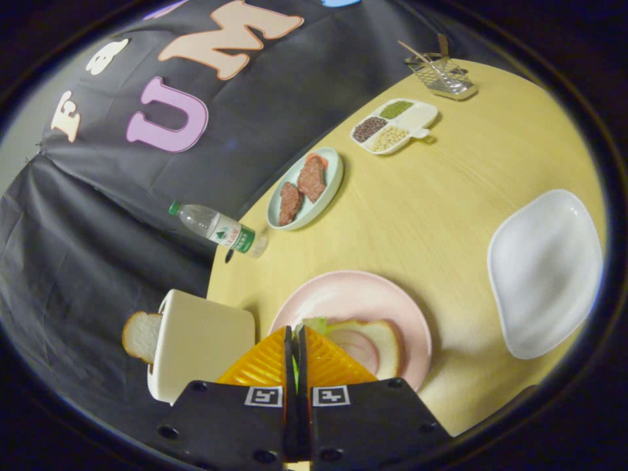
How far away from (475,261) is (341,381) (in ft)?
0.536

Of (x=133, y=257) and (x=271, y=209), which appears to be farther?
(x=133, y=257)

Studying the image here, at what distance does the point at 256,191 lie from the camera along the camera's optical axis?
77.0cm

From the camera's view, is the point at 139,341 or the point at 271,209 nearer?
the point at 139,341

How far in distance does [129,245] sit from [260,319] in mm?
751

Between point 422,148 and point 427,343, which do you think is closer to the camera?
point 427,343

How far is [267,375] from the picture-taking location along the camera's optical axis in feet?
0.255

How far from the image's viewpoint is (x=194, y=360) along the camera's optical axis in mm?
206

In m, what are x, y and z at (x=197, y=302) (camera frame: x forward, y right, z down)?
(0.275, -0.174, 0.116)

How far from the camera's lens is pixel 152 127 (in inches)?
19.54

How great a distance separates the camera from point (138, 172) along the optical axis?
597 mm

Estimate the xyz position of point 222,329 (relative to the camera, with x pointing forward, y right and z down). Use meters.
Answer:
(0.274, -0.136, 0.162)

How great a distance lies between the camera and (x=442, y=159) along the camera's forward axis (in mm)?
230

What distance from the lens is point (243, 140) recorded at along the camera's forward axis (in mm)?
622

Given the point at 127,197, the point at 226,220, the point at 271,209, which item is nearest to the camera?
the point at 226,220

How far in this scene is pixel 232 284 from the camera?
0.512 metres

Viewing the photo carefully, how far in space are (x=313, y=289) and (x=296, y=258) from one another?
4.72 inches

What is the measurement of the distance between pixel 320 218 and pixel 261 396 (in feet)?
1.085

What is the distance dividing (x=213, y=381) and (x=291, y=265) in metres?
0.252

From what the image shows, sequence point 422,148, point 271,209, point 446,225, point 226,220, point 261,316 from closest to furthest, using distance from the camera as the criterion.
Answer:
point 446,225 < point 422,148 < point 261,316 < point 226,220 < point 271,209

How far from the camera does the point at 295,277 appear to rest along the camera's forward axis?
13.33 inches

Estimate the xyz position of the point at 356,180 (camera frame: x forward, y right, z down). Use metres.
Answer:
(0.349, 0.072, -0.106)

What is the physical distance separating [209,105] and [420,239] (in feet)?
2.351
